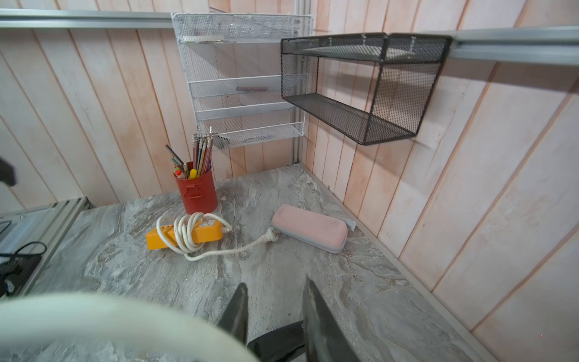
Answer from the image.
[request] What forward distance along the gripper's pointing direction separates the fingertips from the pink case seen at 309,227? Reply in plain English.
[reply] Around 30.8 cm to go.
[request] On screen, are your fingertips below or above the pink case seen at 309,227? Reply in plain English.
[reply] The fingertips appear below the pink case seen at 309,227 in the picture.
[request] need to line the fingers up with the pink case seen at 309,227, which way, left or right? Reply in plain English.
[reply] Right, that's it.
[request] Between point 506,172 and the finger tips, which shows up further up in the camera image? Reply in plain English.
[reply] In the camera image, point 506,172 appears further up.
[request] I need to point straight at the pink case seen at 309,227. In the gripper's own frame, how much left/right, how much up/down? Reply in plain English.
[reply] You'd move 7.0 cm right and 21.3 cm down.
